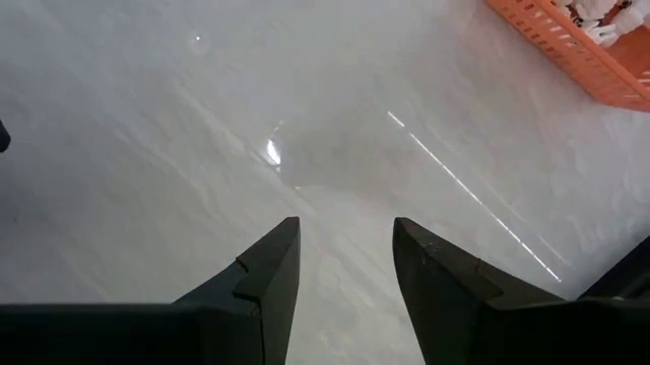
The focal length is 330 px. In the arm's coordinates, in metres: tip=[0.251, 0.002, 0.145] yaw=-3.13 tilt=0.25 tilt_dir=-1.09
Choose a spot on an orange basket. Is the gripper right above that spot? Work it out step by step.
Orange basket: at (610, 70)
Spot straight below the gripper: (360, 177)
Error right in the picture: about 0.144 m
Error up in the picture: about 0.070 m
Picture right, in the arm's axes = (cos(yaw), sin(yaw)) = (cos(-3.13), sin(-3.13)) = (-1.000, -0.012)
Picture up, in the arm's axes = (-sin(yaw), cos(yaw)) = (0.012, -1.000)
Move = error right * picture right + error up * picture up = 0.144 * (-1.000, -0.012) + 0.070 * (0.012, -1.000) = (-0.143, -0.072) m
Goal = tip + move = (0.251, 0.002) + (-0.143, -0.072) = (0.108, -0.070) m
Length of the move = sqrt((-0.143)^2 + (-0.072)^2) = 0.160 m
Lined up (within 0.02 m)? 0.160 >= 0.02, so no
